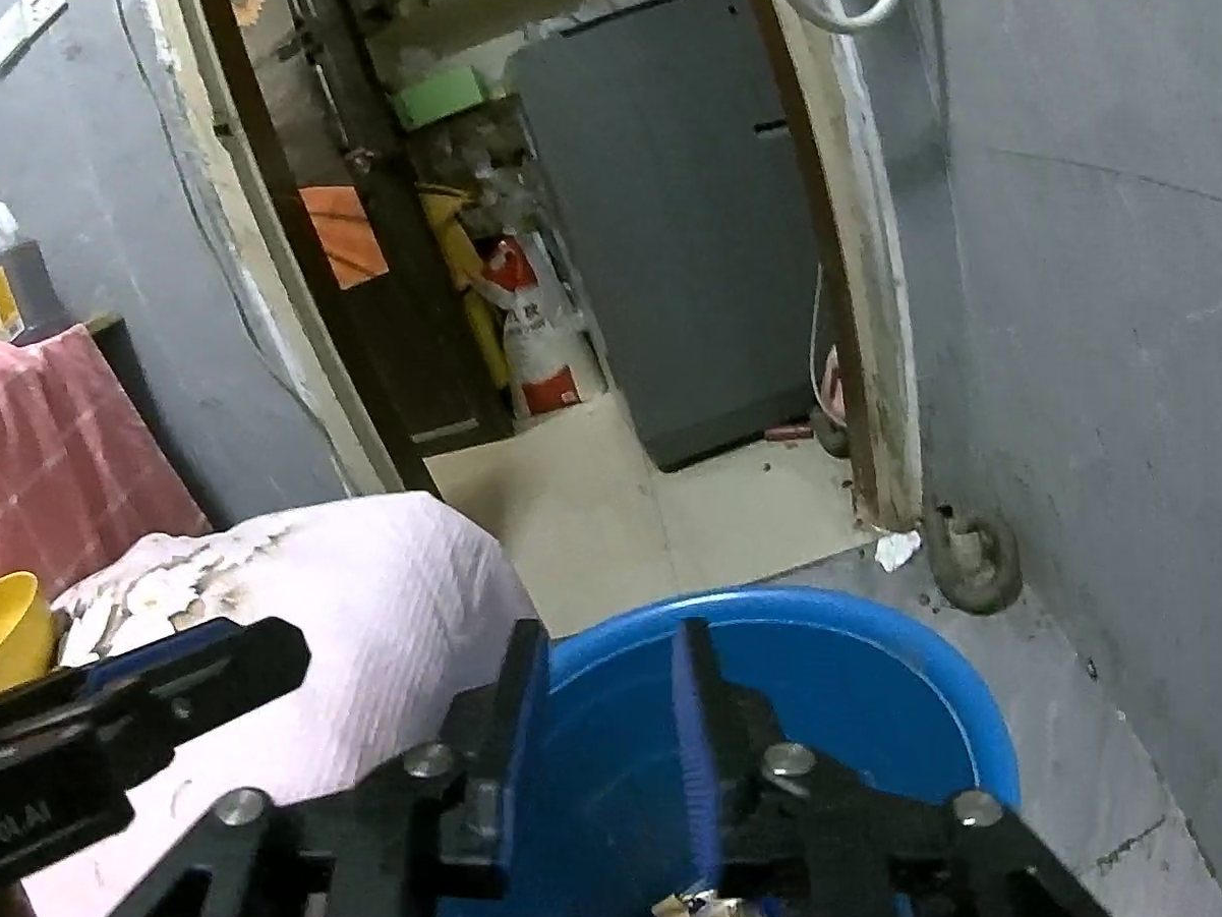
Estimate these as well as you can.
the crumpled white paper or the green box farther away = The green box.
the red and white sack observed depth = 1.635 m.
